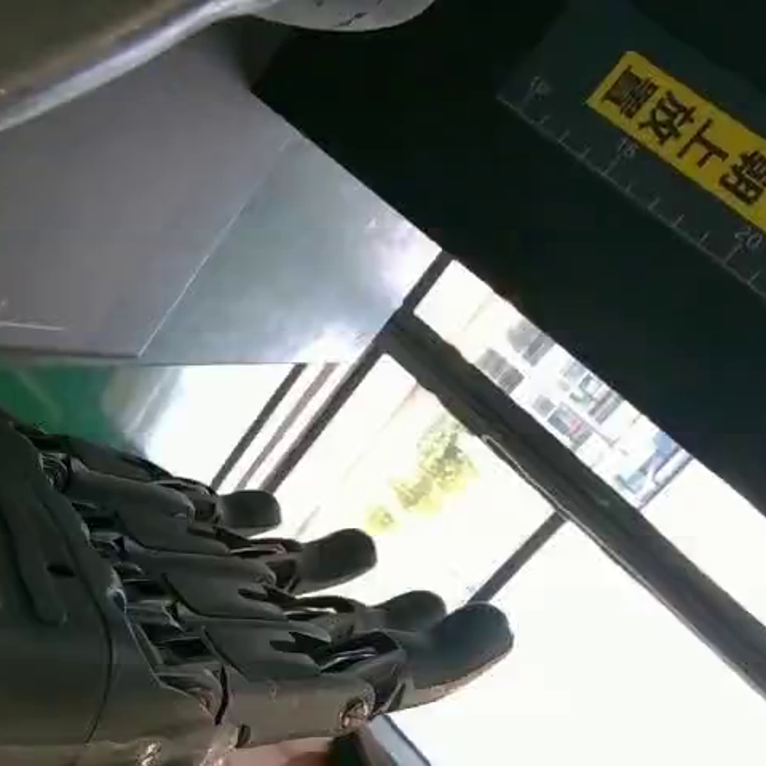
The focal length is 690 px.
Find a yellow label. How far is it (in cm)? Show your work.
Position in the image: (702, 142)
Edge pixels: (707, 190), (749, 131)
Span in pixels = sqrt((749 - 707)^2 + (190 - 131)^2) = 72 px
Actual span ≈ 1.9 cm
Distance from the camera = focal length * actual span / span in pixels = 690 * 1.9 / 72 = 18.2 cm
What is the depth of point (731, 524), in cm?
247.0
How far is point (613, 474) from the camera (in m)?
2.634
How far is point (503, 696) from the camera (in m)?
2.720
